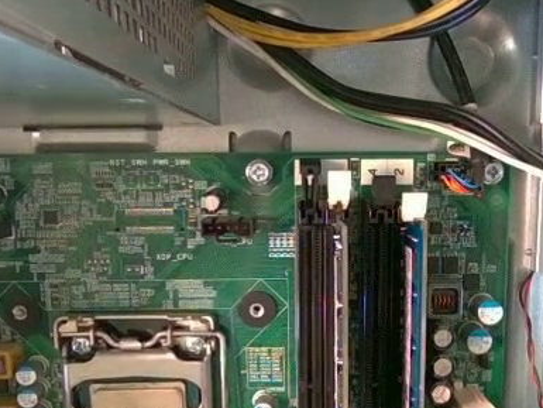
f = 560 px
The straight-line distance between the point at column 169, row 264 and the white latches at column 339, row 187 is 6 cm.
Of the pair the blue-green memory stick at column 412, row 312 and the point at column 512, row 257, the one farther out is the point at column 512, row 257.
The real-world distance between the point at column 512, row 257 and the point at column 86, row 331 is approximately 14 cm.
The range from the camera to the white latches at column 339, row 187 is 16 cm.
